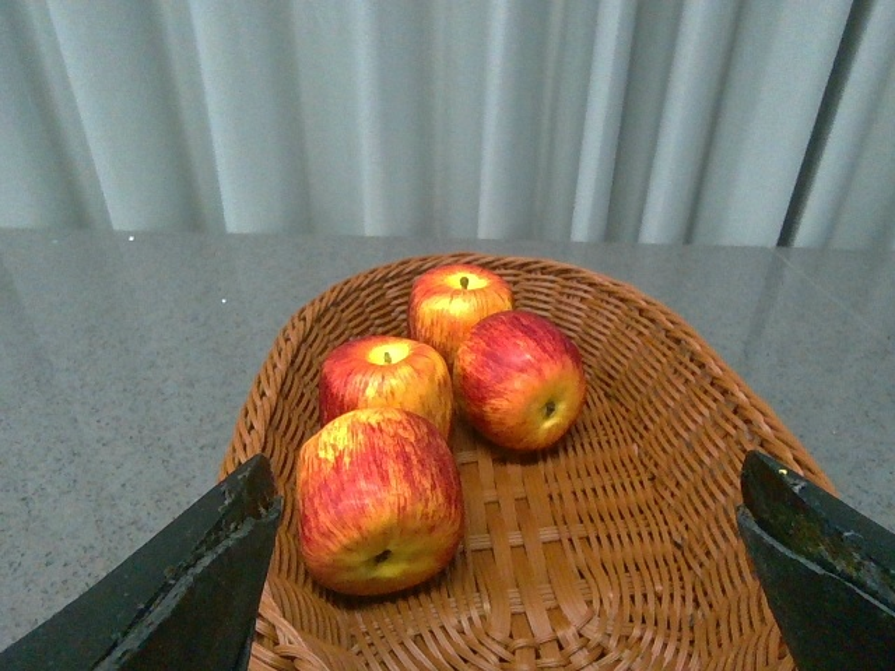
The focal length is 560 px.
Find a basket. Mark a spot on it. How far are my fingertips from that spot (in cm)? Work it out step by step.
Where the fingertips would meet: at (495, 461), depth ≈ 10.2 cm
Basket: at (602, 558), depth ≈ 25.1 cm
Ahead = object depth - fingertip depth = 25.1 - 10.2 = 14.9 cm
Right of the fingertips ≈ 6.1 cm
Down from the fingertips ≈ 7.6 cm
Distance = √(ahead² + right² + down²) = √(14.9² + 6.1² + 7.6²) = 17.8 cm
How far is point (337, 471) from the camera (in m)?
0.204
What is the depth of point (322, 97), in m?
0.614
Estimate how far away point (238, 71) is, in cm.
57.7
